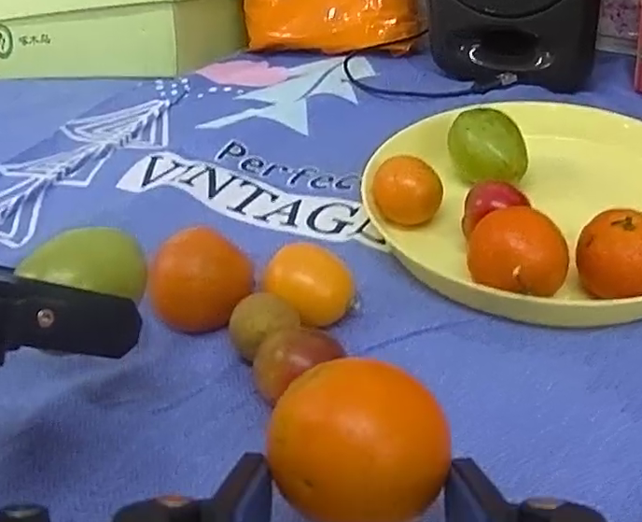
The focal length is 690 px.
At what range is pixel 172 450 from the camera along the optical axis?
21.7 centimetres

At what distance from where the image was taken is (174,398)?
239mm

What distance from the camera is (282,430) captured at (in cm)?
13.0

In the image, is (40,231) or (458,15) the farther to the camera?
(458,15)

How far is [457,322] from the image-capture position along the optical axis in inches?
10.34

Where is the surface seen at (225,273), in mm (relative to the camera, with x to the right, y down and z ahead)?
(-37, 5, 268)

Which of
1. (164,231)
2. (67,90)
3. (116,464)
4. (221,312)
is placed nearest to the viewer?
(116,464)

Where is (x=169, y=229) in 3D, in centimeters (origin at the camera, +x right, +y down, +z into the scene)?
(-7.5, -1.6, 33.9)

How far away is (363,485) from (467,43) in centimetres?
42.2

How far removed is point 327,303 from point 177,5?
0.361 m

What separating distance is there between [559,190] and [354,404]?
9.85 inches

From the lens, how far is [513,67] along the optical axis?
1.522 ft

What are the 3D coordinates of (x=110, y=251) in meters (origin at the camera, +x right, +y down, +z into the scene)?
(-0.065, -0.003, 0.207)

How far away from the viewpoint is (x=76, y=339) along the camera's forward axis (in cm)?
17.1

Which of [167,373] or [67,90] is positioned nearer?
[167,373]

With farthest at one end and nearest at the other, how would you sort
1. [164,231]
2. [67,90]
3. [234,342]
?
[67,90] > [164,231] > [234,342]

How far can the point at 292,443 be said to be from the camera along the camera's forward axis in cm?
12.7

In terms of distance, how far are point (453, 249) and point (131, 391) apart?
5.96 inches

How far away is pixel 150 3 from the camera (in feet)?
1.715

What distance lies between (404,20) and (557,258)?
1.126 feet

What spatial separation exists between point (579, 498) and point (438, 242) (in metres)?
0.150

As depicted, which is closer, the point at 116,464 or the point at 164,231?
the point at 116,464

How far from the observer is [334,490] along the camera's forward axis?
0.401 feet
